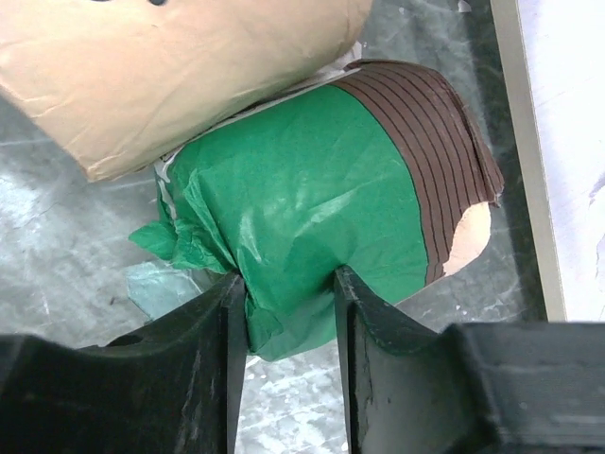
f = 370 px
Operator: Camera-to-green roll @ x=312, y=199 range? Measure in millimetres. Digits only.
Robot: 127
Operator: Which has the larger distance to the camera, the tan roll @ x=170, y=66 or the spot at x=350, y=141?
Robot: spot at x=350, y=141
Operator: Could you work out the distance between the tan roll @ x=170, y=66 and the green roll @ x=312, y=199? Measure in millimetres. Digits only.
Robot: 59
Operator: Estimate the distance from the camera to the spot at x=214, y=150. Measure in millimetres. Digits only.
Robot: 128
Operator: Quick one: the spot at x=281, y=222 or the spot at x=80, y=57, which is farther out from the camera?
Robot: spot at x=281, y=222
